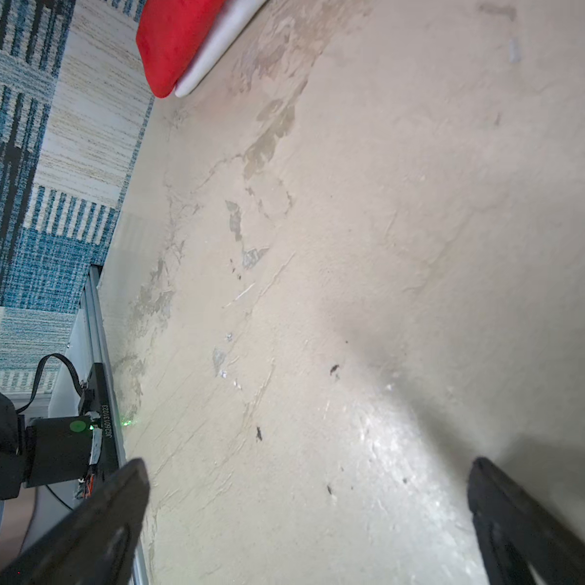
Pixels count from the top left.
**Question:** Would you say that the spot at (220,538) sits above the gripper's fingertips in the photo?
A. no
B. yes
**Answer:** A. no

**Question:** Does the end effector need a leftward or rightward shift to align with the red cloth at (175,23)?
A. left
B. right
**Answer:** A. left

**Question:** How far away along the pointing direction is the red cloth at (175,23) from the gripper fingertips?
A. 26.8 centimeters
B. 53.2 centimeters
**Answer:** A. 26.8 centimeters

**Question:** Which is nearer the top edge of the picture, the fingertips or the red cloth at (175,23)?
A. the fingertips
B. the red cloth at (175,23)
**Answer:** B. the red cloth at (175,23)

